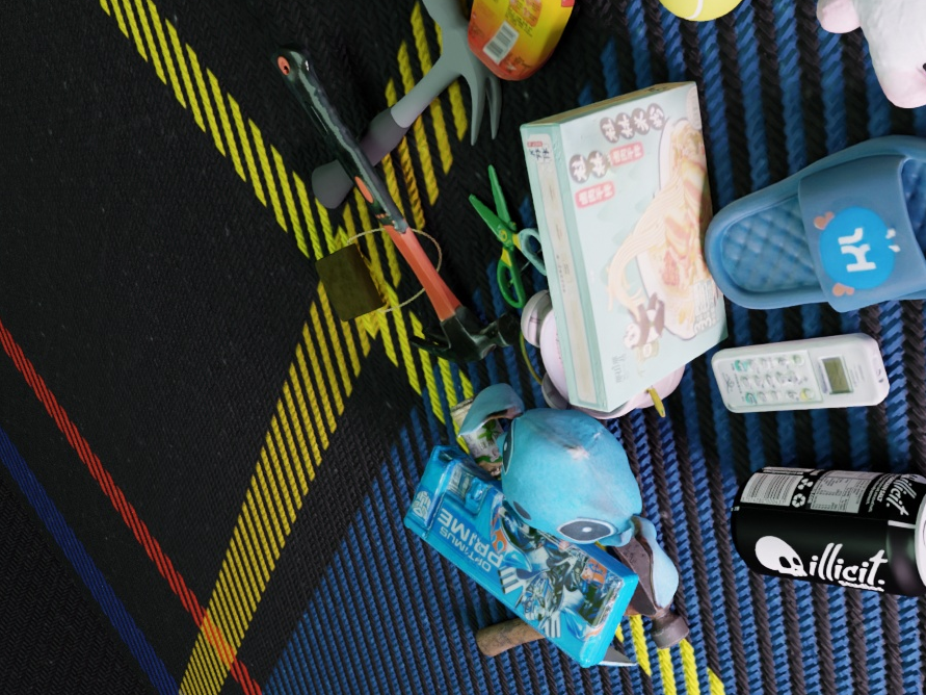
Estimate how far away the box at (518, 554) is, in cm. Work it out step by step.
Endpoints: (419, 482), (618, 625)
True size ≈ 23.2 cm
Size in pixels = √((618 - 419)² + (625 - 482)²) = 245 px
Focal length ≈ 950 px
Distance from the camera = focal length × true size / size in pixels = 950 × 23.2 / 245 = 90.0 cm
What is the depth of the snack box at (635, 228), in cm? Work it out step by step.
Endpoints: (580, 107), (629, 409)
True size ≈ 21.1 cm
Size in pixels = √((629 - 580)² + (409 - 107)²) = 306 px
Distance from the camera = focal length × true size / size in pixels = 950 × 21.1 / 306 = 65.5 cm
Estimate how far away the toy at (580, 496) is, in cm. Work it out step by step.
Endpoints: (458, 432), (677, 573)
True size ≈ 21.7 cm
Size in pixels = √((677 - 458)² + (573 - 432)²) = 260 px
Distance from the camera = focal length × true size / size in pixels = 950 × 21.7 / 260 = 79.3 cm
